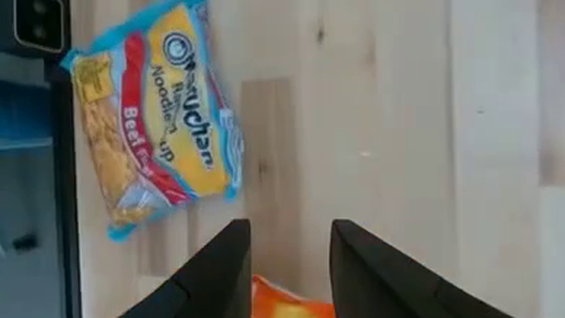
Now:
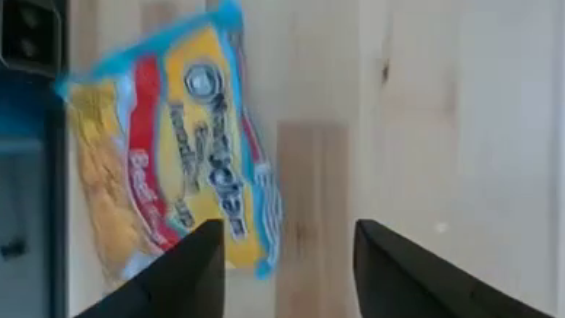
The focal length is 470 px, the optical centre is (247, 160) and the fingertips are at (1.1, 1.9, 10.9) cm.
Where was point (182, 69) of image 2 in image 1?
[161, 39]
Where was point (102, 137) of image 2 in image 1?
[100, 97]
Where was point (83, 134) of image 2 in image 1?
[85, 96]
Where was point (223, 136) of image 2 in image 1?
[193, 87]
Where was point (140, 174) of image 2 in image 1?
[131, 123]
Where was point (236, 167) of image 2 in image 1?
[204, 111]
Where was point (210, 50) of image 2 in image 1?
[182, 22]
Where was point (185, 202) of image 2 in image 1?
[167, 141]
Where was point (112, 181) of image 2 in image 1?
[110, 131]
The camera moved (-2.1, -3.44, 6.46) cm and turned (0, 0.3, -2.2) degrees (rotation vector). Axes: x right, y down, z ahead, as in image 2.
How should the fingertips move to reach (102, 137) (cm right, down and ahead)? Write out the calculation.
In image 1: (100, 97)
Lens distortion: small
Corrected for the turn = (100, 97) rotated by (0, -0.3, 2.2) degrees = (100, 91)
Shift in y = 91 - 137 = -46 px
Pixels from centre = 91 - 160 = -69 px
Depth = (focal length * move down - pixels from centre * move ahead) / shift = (470 * (-3.44) - (-69) * 6.46) / (-46) = (-1616.8 - (-445.74)) / (-46) = -1171.06 / (-46) = 25.5 cm
Right of the camera = (x - centre x) * depth / focal length = (102 - 247) * 25.5 / 470 = -7.9 cm
Down from the camera = (y - centre y) * depth / focal length = (137 - 160) * 25.5 / 470 = -1.2 cm
Offset = (right, down, depth) - fingertips = (-7.9, -1.2, 25.5) - (1.1, 1.9, 10.9) = (-9.0, -3.1, 14.6) cm
Between the fingers? no
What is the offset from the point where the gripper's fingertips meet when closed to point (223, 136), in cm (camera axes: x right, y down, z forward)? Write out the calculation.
In image 1: (193, 87)
Lens distortion: small
Corrected for the turn = (193, 87) rotated by (0, -0.3, 2.2) degrees = (193, 85)
Shift in y = 85 - 136 = -51 px
Pixels from centre = 85 - 160 = -75 px
Depth = (focal length * move down - pixels from centre * move ahead) / shift = (470 * (-3.44) - (-75) * 6.46) / (-51) = (-1616.8 - (-484.5)) / (-51) = -1132.3 / (-51) = 22.2 cm
Right of the camera = (x - centre x) * depth / focal length = (223 - 247) * 22.2 / 470 = -1.1 cm
Down from the camera = (y - centre y) * depth / focal length = (136 - 160) * 22.2 / 470 = -1.1 cm
Offset = (right, down, depth) - fingertips = (-1.1, -1.1, 22.2) - (1.1, 1.9, 10.9) = (-2.2, -3.0, 11.3) cm
Between the fingers? no
